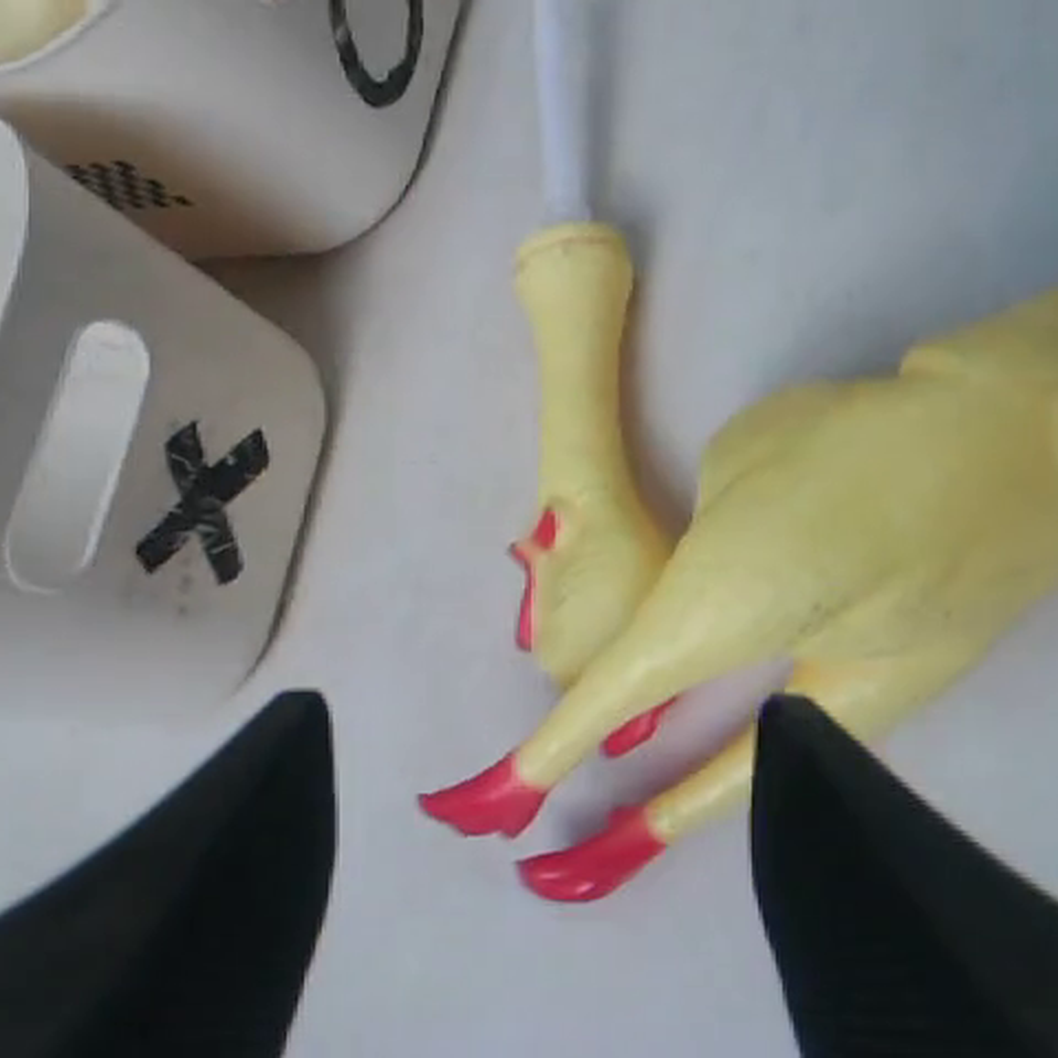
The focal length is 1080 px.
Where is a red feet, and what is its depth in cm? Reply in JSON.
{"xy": [594, 869], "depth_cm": 29.4}
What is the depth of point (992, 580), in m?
0.24
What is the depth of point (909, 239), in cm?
33.2
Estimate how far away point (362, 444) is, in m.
0.42
